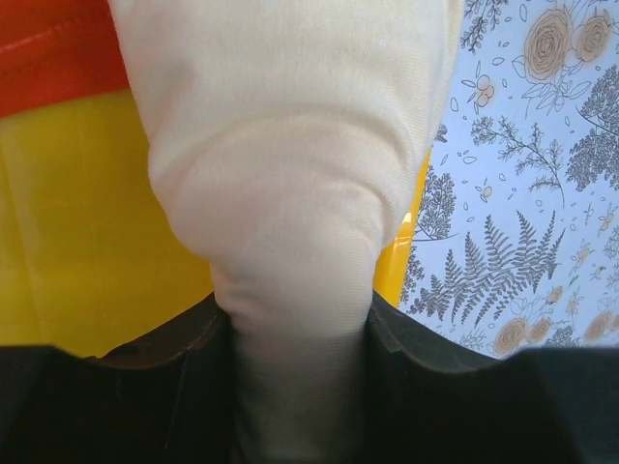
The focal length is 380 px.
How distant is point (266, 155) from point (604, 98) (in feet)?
0.96

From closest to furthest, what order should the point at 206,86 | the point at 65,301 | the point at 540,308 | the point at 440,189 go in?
the point at 206,86, the point at 65,301, the point at 440,189, the point at 540,308

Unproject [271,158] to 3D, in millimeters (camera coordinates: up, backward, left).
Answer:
(18, -88, 7)

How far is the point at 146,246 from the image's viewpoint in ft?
0.57

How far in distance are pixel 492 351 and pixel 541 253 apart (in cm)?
9.6

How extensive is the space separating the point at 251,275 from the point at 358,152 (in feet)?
0.13

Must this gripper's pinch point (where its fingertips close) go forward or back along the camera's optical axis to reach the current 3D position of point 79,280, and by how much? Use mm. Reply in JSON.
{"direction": "forward", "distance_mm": 19}

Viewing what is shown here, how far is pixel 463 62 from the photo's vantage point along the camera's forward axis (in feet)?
0.68

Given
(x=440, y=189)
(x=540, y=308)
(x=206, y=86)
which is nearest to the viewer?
(x=206, y=86)

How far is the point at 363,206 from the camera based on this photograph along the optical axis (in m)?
0.09

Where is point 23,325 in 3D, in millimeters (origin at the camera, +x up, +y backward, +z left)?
(-40, -166, 123)

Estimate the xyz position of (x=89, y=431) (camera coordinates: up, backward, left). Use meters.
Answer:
(-0.021, -0.040, 0.022)

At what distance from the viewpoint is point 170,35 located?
8.5cm

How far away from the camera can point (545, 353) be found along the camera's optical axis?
0.110ft

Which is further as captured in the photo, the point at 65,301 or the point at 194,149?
the point at 65,301

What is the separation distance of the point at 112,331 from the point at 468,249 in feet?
0.76

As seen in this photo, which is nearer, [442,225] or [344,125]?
[344,125]

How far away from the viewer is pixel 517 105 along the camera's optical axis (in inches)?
9.25

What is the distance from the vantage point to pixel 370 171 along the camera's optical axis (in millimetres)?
92

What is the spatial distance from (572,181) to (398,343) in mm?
286

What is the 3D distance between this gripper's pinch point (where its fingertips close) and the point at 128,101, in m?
0.10

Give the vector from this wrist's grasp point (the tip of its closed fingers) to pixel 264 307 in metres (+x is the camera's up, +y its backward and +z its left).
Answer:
(0.000, 0.056, 0.008)

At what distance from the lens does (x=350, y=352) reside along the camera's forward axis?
0.10 metres

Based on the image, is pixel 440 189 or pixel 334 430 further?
pixel 440 189

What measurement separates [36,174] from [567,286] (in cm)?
40.7

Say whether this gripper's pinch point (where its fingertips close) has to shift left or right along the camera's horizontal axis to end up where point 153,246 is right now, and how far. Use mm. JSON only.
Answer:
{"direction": "left", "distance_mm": 67}

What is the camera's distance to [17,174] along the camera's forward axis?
14.5 cm
